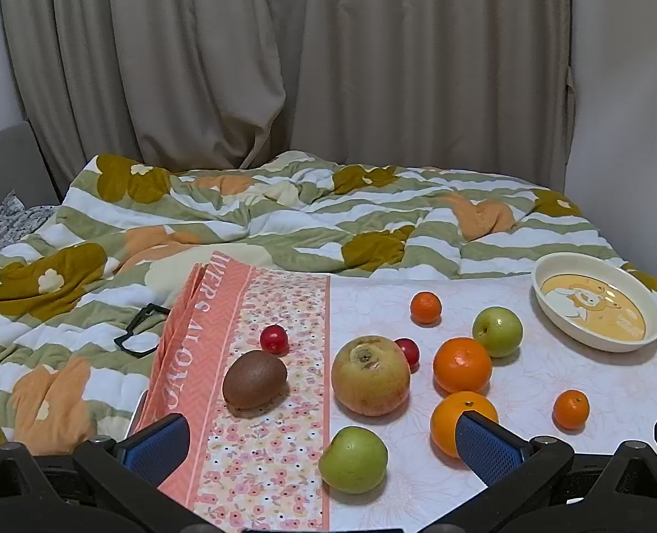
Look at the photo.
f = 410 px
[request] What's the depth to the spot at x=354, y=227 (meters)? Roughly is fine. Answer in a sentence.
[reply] Looking through the camera, the spot at x=354, y=227 is about 1.08 m away.
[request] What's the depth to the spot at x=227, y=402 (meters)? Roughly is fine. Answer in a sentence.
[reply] Looking through the camera, the spot at x=227, y=402 is about 0.36 m away.
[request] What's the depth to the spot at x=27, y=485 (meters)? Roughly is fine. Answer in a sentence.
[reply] Looking through the camera, the spot at x=27, y=485 is about 0.06 m away.
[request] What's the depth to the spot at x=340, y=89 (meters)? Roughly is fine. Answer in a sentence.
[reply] Looking through the camera, the spot at x=340, y=89 is about 1.47 m away.
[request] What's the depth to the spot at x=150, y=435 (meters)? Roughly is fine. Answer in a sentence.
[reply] Looking through the camera, the spot at x=150, y=435 is about 0.11 m away.
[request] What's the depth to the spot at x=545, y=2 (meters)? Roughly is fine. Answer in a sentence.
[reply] Looking through the camera, the spot at x=545, y=2 is about 1.18 m away.
